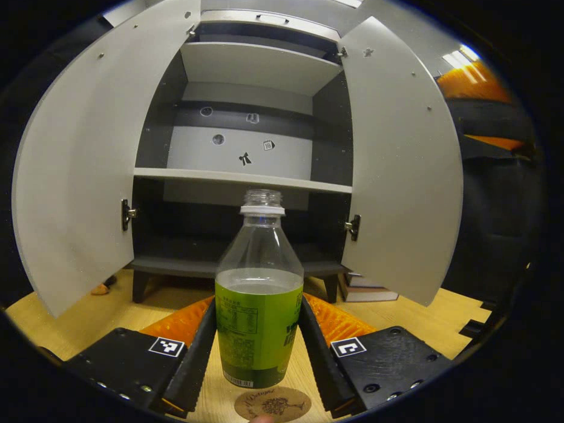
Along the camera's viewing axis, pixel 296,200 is 23.6 inches out.
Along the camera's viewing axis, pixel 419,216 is 9.1 inches out.
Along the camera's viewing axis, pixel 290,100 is 23.2 inches out.
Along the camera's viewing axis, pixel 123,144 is 8.1 inches out.
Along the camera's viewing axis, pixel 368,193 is 13.6 inches out.
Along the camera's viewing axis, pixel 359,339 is 2.7 inches out.
